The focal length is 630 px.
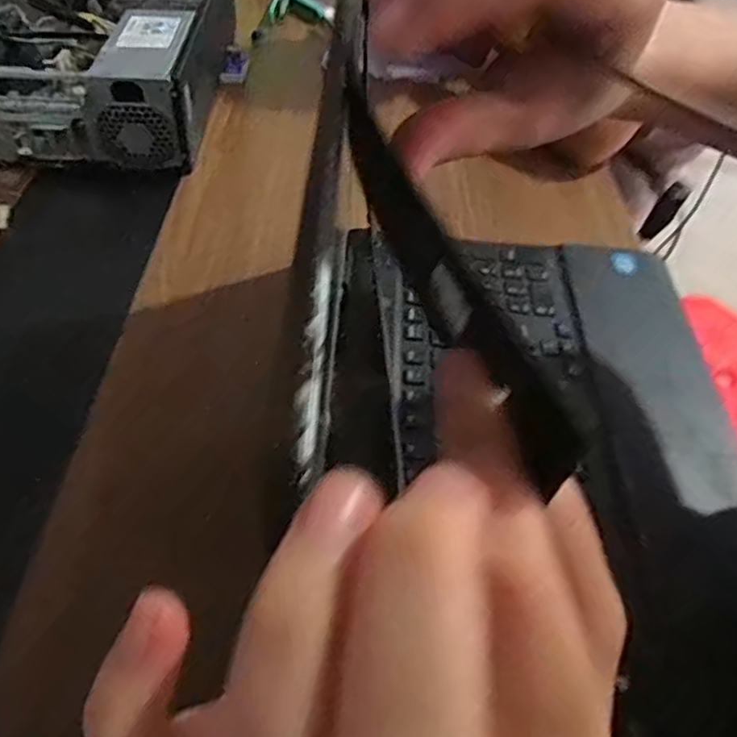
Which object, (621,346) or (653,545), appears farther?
(621,346)

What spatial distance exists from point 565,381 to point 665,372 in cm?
7.6

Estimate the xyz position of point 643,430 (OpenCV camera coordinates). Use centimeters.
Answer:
(17.1, 3.7, 42.1)

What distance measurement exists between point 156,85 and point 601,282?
0.417 m

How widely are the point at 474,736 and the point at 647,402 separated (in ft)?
1.310

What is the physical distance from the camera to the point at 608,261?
0.518m

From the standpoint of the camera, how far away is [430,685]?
7.6cm

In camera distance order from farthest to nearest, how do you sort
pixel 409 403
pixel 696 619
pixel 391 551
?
1. pixel 409 403
2. pixel 696 619
3. pixel 391 551

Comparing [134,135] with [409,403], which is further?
[134,135]

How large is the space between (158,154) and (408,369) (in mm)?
348

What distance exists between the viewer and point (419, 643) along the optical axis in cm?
7.8

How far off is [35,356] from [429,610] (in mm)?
532

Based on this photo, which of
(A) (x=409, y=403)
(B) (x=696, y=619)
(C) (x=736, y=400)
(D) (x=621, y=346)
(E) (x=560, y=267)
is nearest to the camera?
(B) (x=696, y=619)

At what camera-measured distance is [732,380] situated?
0.905m

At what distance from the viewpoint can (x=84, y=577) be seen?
0.366 m

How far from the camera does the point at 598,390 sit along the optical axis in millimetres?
435

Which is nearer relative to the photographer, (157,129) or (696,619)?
(696,619)

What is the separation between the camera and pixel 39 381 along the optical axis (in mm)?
518

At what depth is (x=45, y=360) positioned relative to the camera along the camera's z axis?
52.6 cm

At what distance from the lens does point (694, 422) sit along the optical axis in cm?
42.6

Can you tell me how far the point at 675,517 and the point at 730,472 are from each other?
47 mm

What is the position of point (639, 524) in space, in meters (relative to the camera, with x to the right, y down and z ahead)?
(0.154, 0.087, 0.387)

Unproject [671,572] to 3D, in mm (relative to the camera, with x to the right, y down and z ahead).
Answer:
(162, 108, 370)
